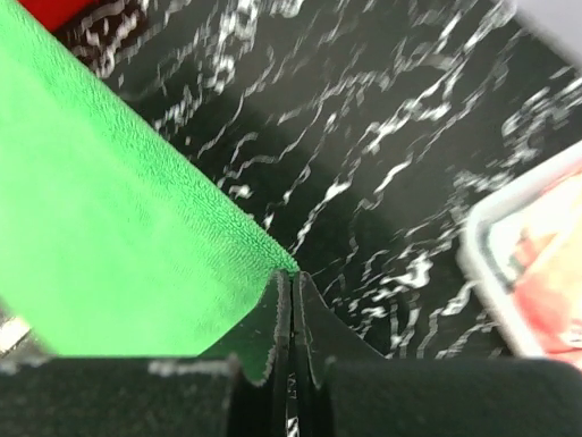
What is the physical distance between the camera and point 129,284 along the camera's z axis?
0.176 m

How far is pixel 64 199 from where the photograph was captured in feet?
0.553

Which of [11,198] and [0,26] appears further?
[11,198]

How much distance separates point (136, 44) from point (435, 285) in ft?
1.399

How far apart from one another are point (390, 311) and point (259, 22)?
0.364 metres

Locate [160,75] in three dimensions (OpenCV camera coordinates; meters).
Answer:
(-0.146, -0.160, 0.499)

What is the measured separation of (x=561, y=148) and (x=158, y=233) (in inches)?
20.86

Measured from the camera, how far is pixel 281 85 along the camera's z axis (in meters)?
0.510

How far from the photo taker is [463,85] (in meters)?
0.532

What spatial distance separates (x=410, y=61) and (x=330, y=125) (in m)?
0.131

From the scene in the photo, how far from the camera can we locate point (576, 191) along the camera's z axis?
0.466 meters

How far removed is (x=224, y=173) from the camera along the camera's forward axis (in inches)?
18.94

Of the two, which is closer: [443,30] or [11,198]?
[11,198]

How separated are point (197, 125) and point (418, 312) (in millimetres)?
312

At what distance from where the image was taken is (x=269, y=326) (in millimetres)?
96

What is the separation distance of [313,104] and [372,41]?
11.4 cm

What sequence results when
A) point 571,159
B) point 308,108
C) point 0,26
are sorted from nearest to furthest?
point 0,26, point 571,159, point 308,108

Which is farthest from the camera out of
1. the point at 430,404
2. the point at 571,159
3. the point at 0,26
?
the point at 571,159

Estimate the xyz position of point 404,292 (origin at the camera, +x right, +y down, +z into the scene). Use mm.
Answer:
(121, 78, 471)

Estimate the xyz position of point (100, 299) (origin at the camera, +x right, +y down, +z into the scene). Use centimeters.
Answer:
(-8.0, 3.4, 18.6)

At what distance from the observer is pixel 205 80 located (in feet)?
1.649

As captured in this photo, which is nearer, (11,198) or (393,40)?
(11,198)

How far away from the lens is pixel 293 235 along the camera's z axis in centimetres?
47.3
